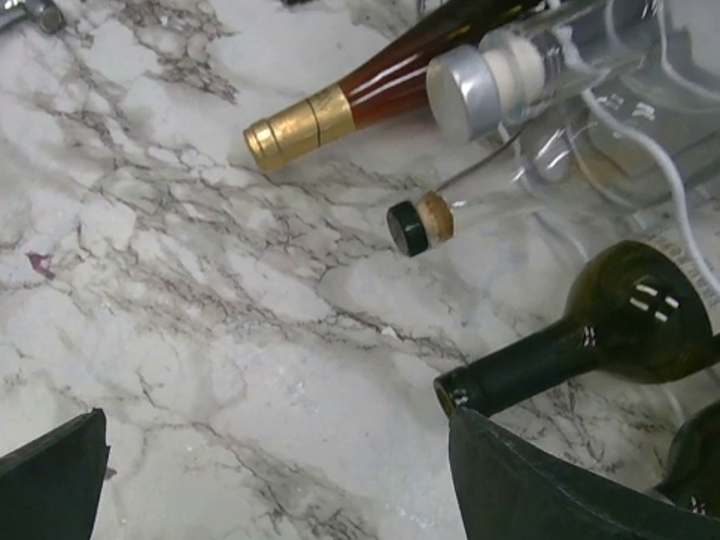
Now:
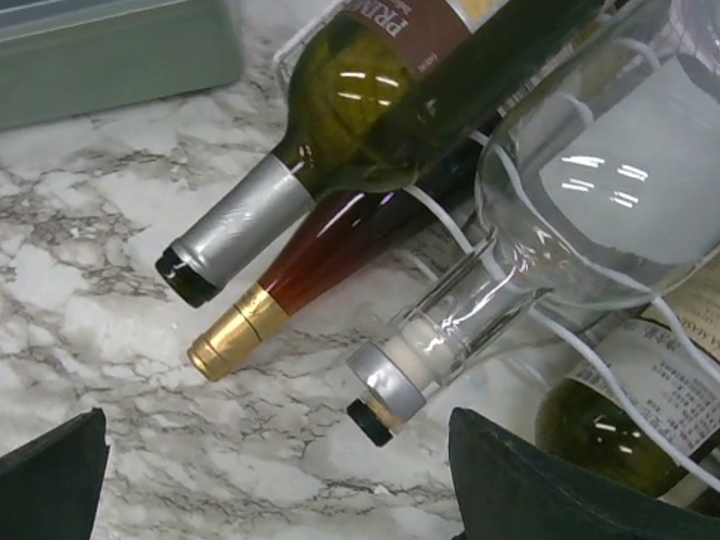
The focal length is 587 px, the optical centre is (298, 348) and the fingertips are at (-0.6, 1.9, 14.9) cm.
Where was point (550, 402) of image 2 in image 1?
[591, 268]
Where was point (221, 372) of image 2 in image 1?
[272, 162]
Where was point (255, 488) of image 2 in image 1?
[263, 297]
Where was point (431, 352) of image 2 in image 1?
[524, 64]
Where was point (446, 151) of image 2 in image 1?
out of view
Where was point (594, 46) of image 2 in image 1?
out of view
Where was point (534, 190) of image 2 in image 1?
out of view
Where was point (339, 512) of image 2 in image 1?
[340, 341]
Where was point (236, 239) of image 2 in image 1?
out of view
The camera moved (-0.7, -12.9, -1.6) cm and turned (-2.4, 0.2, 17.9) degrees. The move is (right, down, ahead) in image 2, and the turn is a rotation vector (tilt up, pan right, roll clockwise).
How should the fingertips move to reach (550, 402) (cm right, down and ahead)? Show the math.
In image 1: (591, 268)
Lens distortion: small
Without the rotation = (591, 268) rotated by (2.4, -0.2, -17.9) degrees = (548, 156)
Shift in y = 156 - 402 = -246 px
Pixels from centre = 156 - 348 = -192 px
Depth = (focal length · move down - pixels from centre · move ahead) / shift = (587 · (-12.9) - (-192) · (-1.6)) / (-246) = (-7572.3 - 307.2) / (-246) = -7879.5 / (-246) = 32.0 cm
Right of the camera ≈ 13.9 cm
Down from the camera ≈ 2.9 cm
From the fingertips = (right, down, depth) - fingertips = (13.9, 2.9, 32.0) - (-0.6, 1.9, 14.9) = (14.5, 1.0, 17.1) cm
Is that point where the fingertips would close? no
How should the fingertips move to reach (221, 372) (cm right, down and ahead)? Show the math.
In image 1: (272, 162)
Lens distortion: small
Without the rotation = (272, 162) rotated by (2.4, -0.2, -17.9) degrees = (209, 153)
Shift in y = 153 - 372 = -219 px
Pixels from centre = 153 - 348 = -195 px
Depth = (focal length · move down - pixels from centre · move ahead) / shift = (587 · (-12.9) - (-195) · (-1.6)) / (-219) = (-7572.3 - 312) / (-219) = -7884.3 / (-219) = 36.0 cm
Right of the camera = (x - centre x) · depth / focal length = (221 - 298) · 36.0 / 587 = -4.7 cm
Down from the camera = (y - centre y) · depth / focal length = (372 - 348) · 36.0 / 587 = 1.5 cm
From the fingertips = (right, down, depth) - fingertips = (-4.7, 1.5, 36.0) - (-0.6, 1.9, 14.9) = (-4.1, -0.4, 21.1) cm
Is that point where the fingertips would close? no
